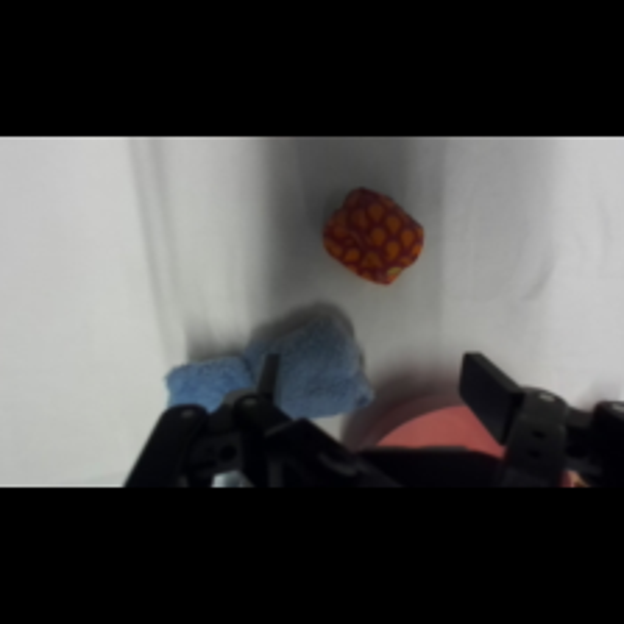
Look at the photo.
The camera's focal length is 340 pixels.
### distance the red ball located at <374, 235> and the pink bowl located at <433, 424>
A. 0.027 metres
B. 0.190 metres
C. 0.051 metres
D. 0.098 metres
B

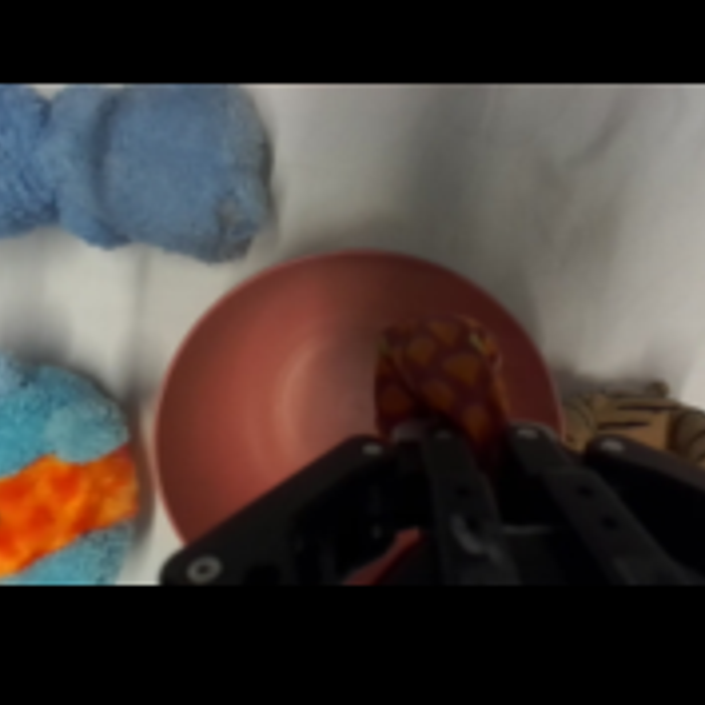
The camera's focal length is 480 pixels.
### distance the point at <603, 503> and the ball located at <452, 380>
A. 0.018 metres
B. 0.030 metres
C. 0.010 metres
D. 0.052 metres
D

